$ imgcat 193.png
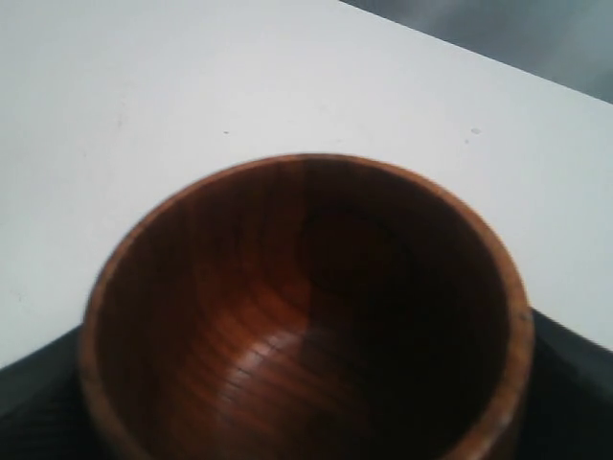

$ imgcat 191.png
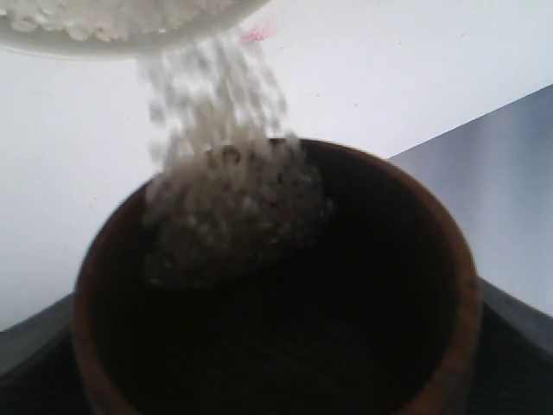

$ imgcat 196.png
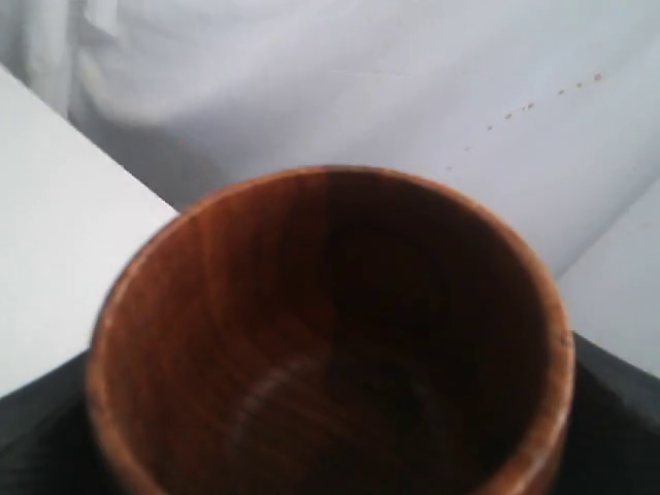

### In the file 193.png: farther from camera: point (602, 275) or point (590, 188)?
Point (590, 188)

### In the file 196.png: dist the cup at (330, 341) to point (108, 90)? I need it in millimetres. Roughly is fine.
789 millimeters

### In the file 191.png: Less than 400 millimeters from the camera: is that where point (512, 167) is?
No

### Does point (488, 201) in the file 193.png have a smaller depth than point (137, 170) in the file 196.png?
Yes

